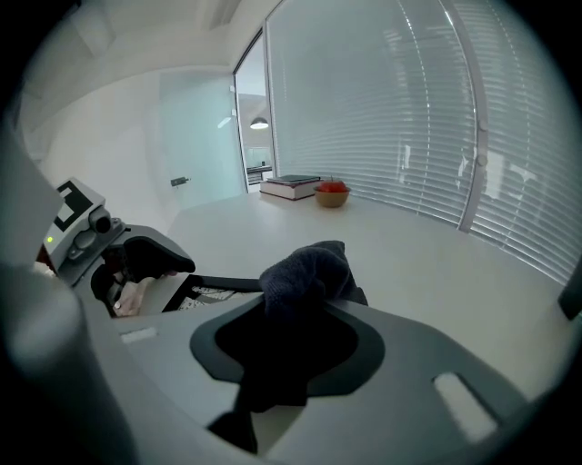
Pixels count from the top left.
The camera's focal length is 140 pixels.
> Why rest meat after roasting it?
To help it keep its juices
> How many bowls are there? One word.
One
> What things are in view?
A dark bunched cloth, a bowl with red contents, stacked books, a glass door, window blinds and parts of a robot or gripper are in view.
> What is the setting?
It is a bright white room with a long white table beside a glass wall with blinds.
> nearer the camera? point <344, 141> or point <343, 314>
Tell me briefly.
Point <343, 314> is nearer the lens.
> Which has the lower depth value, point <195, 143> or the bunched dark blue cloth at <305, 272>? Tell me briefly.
The bunched dark blue cloth at <305, 272> is closer to the camera.
